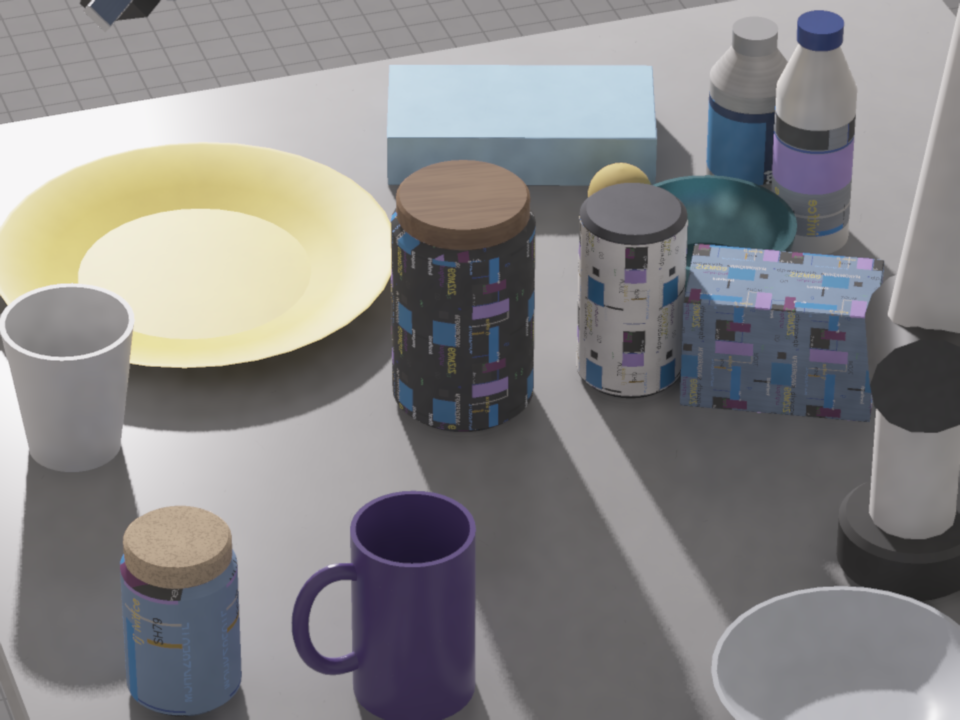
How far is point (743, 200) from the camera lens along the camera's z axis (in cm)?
280.0

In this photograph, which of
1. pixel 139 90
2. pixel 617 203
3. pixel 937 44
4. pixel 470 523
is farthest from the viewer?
pixel 139 90

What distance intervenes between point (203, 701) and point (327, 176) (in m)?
0.54

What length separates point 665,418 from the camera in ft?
8.69

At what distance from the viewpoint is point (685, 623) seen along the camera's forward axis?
2484 mm

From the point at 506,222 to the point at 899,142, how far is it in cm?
44.8

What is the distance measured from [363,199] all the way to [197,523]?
18.88 inches

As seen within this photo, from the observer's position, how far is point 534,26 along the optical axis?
4.38 metres

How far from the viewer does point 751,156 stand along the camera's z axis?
2.83m

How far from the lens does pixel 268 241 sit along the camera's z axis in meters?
2.80

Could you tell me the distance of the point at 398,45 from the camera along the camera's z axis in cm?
435.4

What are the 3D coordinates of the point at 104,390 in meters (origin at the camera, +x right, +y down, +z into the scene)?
(-0.225, 0.018, 2.567)

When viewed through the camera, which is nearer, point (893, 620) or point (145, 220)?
point (893, 620)

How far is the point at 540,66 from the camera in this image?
9.571ft

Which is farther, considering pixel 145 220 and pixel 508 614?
pixel 145 220

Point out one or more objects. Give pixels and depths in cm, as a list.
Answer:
- bottle [816, 134]: 274.3 cm
- mug [404, 607]: 236.2 cm

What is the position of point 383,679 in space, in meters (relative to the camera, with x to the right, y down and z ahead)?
(-0.054, 0.178, 2.396)

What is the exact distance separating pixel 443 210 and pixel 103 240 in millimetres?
325
